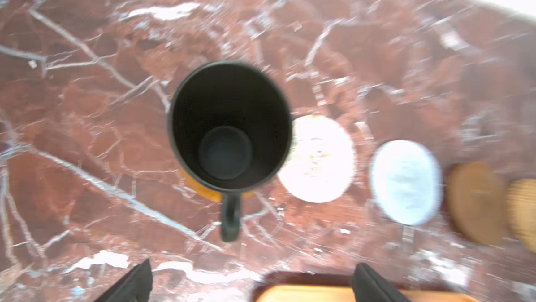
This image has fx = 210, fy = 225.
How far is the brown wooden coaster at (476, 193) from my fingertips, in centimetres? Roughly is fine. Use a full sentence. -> From the fingertips, the distance to the brown wooden coaster at (476, 193) comes to 39 cm.
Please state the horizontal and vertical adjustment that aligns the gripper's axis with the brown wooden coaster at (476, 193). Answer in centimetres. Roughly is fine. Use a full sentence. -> To center the brown wooden coaster at (476, 193) on the tool axis, the gripper moves 33 cm to the right and 9 cm down.
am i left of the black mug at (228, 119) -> nope
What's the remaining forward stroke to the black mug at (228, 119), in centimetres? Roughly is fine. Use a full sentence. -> Along where the gripper points, the separation between its tips and the black mug at (228, 119) is 16 cm.
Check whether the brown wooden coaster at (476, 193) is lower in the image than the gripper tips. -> Nope.
